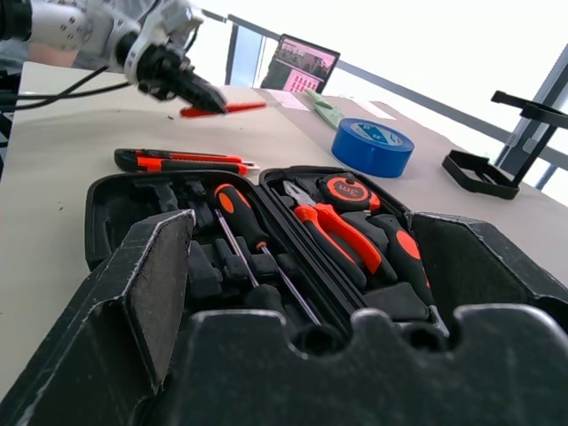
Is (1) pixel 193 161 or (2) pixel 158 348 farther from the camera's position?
(1) pixel 193 161

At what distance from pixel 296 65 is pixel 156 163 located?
0.916 meters

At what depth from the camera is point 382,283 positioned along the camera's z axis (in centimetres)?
27.5

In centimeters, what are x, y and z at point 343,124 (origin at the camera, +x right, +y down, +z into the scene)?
(9.3, -13.1, 54.1)

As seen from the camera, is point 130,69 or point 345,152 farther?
point 345,152

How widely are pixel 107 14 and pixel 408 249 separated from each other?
0.397 meters

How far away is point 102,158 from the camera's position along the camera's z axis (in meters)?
0.367

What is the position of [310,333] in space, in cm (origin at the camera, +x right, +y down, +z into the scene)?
(0.4, 1.8, 5.2)

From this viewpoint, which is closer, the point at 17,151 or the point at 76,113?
the point at 17,151

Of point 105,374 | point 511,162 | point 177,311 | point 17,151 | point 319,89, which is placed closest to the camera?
point 105,374

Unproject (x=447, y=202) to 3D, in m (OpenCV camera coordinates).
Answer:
(0.234, -0.010, 0.497)

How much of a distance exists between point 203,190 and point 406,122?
65.3 cm

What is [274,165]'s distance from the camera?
0.459 m

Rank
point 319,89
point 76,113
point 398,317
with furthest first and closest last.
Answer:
point 319,89 > point 76,113 > point 398,317

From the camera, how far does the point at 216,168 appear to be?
1.273 feet

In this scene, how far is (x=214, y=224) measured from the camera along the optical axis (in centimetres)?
29.2

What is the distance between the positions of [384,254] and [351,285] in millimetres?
69

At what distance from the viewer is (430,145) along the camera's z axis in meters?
0.712

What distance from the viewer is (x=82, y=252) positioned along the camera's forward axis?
0.828 feet

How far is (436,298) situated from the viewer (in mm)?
91

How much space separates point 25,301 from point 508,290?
0.814 ft

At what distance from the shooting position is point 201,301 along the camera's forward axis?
0.222 m

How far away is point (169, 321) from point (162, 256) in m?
0.015
